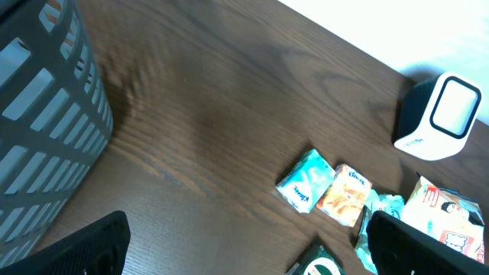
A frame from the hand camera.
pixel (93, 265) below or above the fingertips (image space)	Below.
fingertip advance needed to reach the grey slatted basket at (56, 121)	3 in.
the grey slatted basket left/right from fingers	Left: 5 in.
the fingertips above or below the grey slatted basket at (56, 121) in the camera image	Below.
